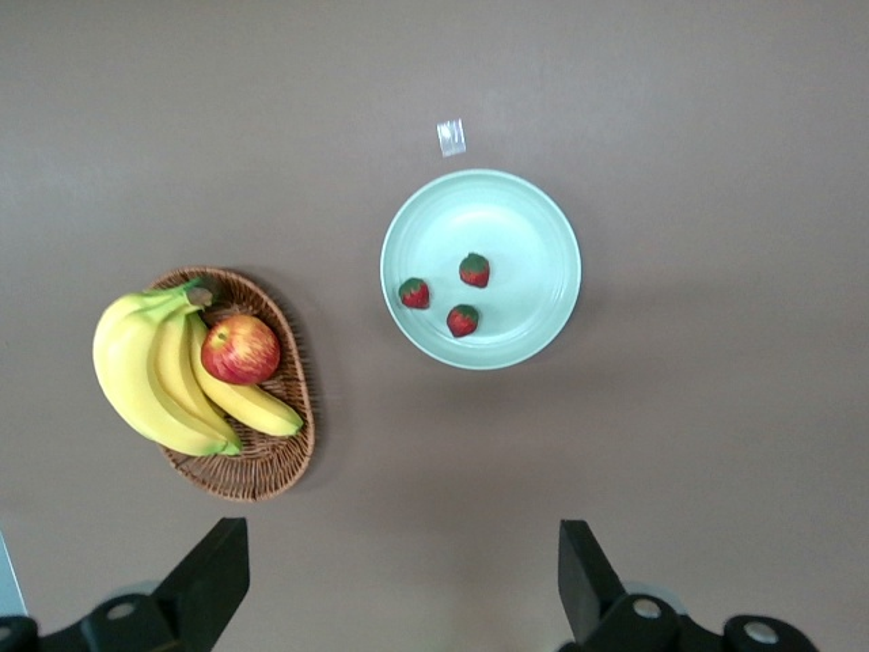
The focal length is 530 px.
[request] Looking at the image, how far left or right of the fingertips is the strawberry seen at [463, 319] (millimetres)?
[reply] right: 35
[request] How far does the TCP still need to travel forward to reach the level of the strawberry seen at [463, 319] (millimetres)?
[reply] 371
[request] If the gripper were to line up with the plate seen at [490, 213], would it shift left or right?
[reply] right
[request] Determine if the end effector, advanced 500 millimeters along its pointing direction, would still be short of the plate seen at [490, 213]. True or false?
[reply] False
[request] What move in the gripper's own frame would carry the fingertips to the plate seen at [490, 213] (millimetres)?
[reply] right: 62, up: 148, forward: 376
